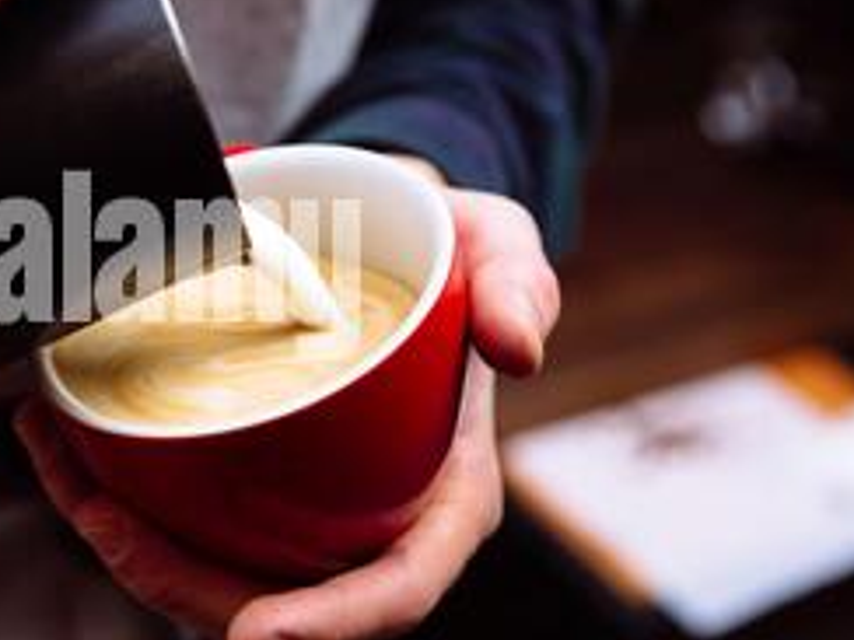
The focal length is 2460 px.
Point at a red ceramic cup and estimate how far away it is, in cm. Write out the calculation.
Pixel: (320, 435)
Edges: (208, 554), (442, 194)
Size in the image = √((442 − 208)² + (554 − 194)²) = 429 px
True size ≈ 9.1 cm
Distance = focal length × true size / size in the image = 2460 × 9.1 / 429 = 52.2 cm
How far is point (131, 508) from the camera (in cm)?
54.1
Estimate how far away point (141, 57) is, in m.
0.468
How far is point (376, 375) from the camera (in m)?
0.507
